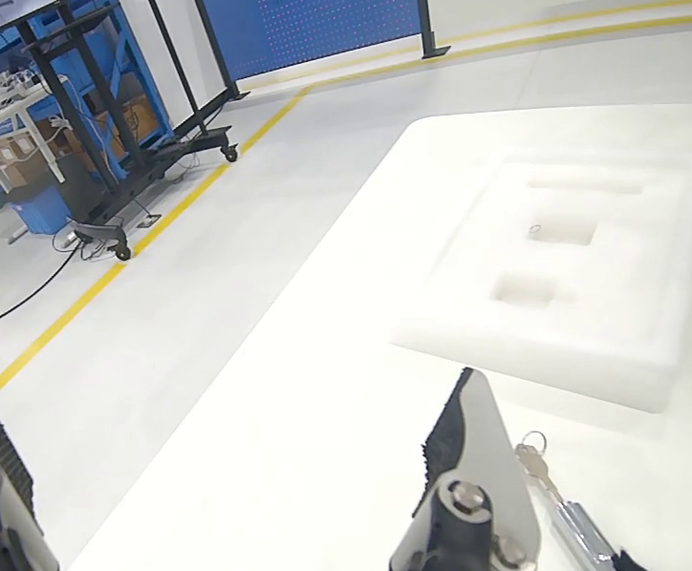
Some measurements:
Prompt: Tell me the distance from the viewpoint to the spot at x=257, y=442. Use a full sentence.
Response: From the viewpoint of this photo, the spot at x=257, y=442 is 0.37 meters away.

Prompt: Tell me the distance from the viewpoint to the silver cylinder at pixel x=582, y=543. Use a full sentence.
Response: From the viewpoint of this photo, the silver cylinder at pixel x=582, y=543 is 0.28 meters away.

Prompt: Tell me the distance from the viewpoint to the spot at x=601, y=28. Use a full sentence.
Response: From the viewpoint of this photo, the spot at x=601, y=28 is 2.82 meters away.

